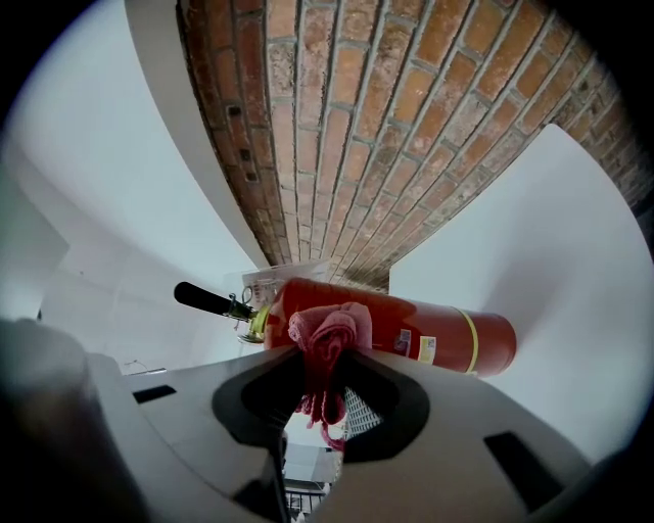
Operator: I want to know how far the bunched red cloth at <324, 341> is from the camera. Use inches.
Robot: 4 inches
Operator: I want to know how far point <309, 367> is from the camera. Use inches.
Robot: 4 inches
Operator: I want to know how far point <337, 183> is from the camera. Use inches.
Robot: 15 inches
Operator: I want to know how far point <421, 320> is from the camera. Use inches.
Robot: 6 inches
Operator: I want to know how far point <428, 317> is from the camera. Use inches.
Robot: 6 inches
